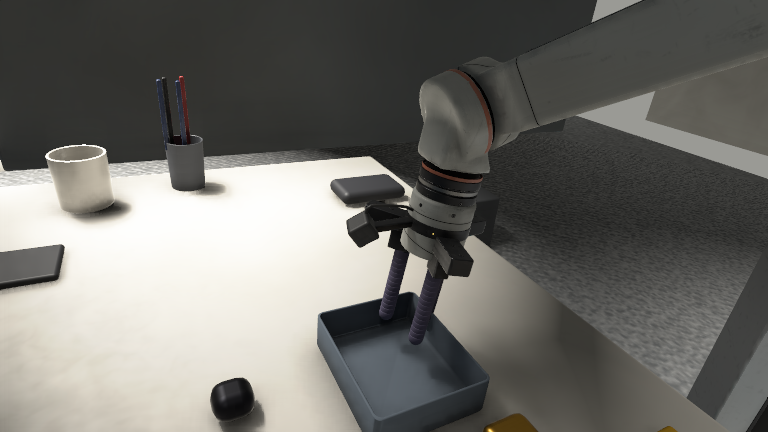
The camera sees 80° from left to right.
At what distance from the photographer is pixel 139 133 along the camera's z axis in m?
1.075

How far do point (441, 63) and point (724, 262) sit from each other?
203.2cm

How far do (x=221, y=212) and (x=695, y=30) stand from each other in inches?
28.97

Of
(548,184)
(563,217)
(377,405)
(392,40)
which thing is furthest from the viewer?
(548,184)

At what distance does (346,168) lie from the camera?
42.27 inches

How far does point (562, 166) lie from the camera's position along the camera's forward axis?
3.594m

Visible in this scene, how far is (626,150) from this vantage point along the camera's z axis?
417.1 cm

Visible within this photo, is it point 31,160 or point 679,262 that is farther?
point 679,262

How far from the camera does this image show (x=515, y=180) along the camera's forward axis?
3.221 m

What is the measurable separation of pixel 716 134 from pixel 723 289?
3482mm

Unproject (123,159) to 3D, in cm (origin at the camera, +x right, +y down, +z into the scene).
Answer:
(-62.1, -13.5, 108.4)

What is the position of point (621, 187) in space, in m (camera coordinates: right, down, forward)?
(1.711, -0.205, 3.275)

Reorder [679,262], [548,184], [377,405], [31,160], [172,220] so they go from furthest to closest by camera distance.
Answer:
[548,184] > [679,262] > [31,160] > [172,220] > [377,405]

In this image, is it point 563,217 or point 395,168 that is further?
point 395,168

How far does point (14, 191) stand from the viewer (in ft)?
2.713

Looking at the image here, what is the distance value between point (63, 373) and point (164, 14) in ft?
2.672

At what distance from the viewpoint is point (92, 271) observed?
63.2 cm

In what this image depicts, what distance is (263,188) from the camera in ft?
3.054

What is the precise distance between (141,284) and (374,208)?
0.357 metres

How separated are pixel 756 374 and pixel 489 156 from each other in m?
2.944

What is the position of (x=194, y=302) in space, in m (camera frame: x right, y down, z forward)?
(-0.246, 0.112, 0.590)

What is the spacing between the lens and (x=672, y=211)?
9.678ft

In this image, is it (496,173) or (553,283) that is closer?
(553,283)
